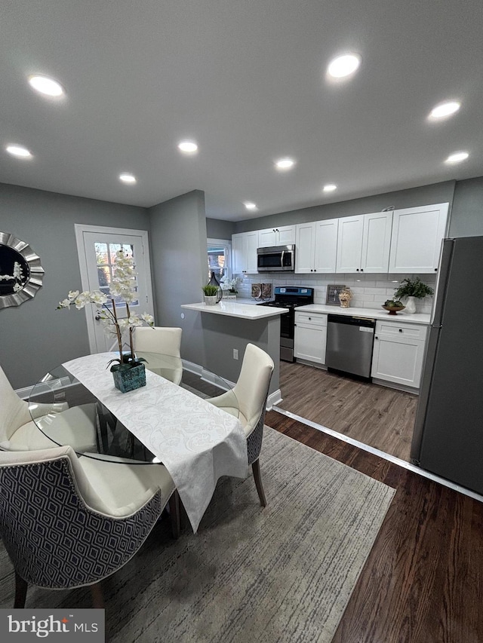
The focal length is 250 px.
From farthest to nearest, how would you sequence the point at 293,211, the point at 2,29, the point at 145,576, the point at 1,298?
the point at 293,211, the point at 1,298, the point at 145,576, the point at 2,29

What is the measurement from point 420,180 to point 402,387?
2.51 m

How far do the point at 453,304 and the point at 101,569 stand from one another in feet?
7.70

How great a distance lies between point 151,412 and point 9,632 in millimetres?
930

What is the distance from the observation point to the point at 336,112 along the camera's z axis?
5.34ft

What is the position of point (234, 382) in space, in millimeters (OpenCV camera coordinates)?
(-92, 785, 3240)

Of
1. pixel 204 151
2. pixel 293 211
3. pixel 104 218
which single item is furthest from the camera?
pixel 293 211

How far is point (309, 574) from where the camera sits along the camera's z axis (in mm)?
1304

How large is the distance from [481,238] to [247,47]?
1.68m

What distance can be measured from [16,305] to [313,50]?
3.74 m

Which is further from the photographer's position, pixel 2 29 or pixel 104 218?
pixel 104 218

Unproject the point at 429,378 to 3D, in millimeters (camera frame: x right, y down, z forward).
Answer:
(1381, 422, 1859)

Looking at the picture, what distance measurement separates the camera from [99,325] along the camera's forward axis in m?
3.71

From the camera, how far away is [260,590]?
48.7 inches

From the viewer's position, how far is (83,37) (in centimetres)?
109

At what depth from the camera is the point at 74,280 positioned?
345cm

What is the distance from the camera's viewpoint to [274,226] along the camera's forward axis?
4773 millimetres

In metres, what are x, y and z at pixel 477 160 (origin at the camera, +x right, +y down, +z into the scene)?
(2.25, -1.53, 2.41)

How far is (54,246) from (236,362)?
2776 mm

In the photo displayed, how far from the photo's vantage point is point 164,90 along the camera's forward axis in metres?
1.41

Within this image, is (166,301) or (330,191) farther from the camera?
(166,301)

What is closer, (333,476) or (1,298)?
(333,476)

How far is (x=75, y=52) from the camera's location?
1162 millimetres
